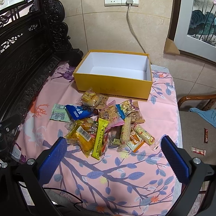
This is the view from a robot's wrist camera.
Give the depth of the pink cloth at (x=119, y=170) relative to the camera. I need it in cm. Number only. 33.4
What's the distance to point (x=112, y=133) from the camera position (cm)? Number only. 39.7
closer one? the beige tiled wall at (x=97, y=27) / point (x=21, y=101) point (x=21, y=101)
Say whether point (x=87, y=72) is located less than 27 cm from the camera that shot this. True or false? false
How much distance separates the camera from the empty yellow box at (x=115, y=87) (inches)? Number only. 17.9
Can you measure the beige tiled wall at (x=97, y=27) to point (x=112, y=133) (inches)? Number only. 22.3
